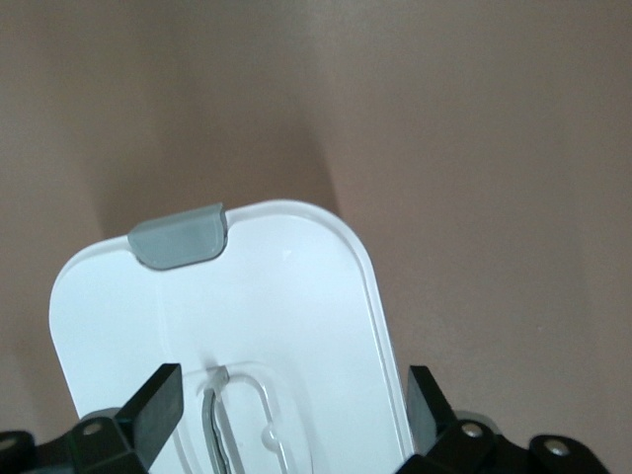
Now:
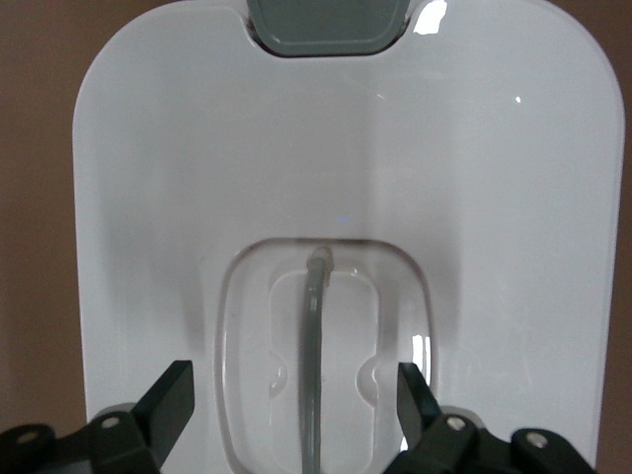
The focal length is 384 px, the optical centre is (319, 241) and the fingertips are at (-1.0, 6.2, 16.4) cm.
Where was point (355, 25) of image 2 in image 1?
[197, 247]
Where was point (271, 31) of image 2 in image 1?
[151, 260]
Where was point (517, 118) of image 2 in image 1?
[307, 277]
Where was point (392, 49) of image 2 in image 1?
[223, 255]
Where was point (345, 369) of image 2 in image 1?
[253, 436]
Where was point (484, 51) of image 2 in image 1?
[273, 245]
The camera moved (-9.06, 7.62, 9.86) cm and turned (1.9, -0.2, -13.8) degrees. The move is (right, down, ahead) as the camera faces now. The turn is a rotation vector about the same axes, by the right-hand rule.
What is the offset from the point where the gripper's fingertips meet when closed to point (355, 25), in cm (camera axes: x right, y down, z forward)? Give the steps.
In image 1: (197, 247)
Lens distortion: small
With the camera's turn undone = (197, 247) rotated by (-1.9, 0.2, 13.8) degrees = (199, 231)
Parallax in y = 231 − 25 = 206 px
Pixels from centre = 231 − 241 = -10 px
Depth = (focal length × move down − pixels from centre × move ahead) ÷ parallax = (384 × 7.62 − (-10) × 9.86) ÷ 206 = (2926.08 − (-98.6)) ÷ 206 = 3024.68 ÷ 206 = 14.7 cm
Right of the camera = (x − centre x) × depth ÷ focal length = (355 − 319) × 14.7 ÷ 384 = 1.4 cm
Down from the camera = (y − centre y) × depth ÷ focal length = (25 − 241) × 14.7 ÷ 384 = -8.3 cm
From the fingertips = (right, down, depth) − fingertips = (1.4, -8.3, 14.7) − (-1.0, 6.2, 16.4) = (2.4, -14.5, -1.7) cm
Between the fingers? no
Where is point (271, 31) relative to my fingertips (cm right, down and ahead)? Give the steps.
In image 1: (151, 260)
Lens distortion: small
With the camera's turn undone = (151, 260) rotated by (-1.9, 0.2, 13.8) degrees = (151, 232)
Parallax in y = 232 − 31 = 201 px
Pixels from centre = 232 − 241 = -9 px
Depth = (focal length × move down − pixels from centre × move ahead) ÷ parallax = (384 × 7.62 − (-9) × 9.86) ÷ 201 = (2926.08 − (-88.74)) ÷ 201 = 3014.82 ÷ 201 = 15.0 cm
Right of the camera = (x − centre x) × depth ÷ focal length = (271 − 319) × 15.0 ÷ 384 = -1.9 cm
Down from the camera = (y − centre y) × depth ÷ focal length = (31 − 241) × 15.0 ÷ 384 = -8.2 cm
From the fingertips = (right, down, depth) − fingertips = (-1.9, -8.2, 15.0) − (-1.0, 6.2, 16.4) = (-0.9, -14.4, -1.4) cm
Between the fingers? no
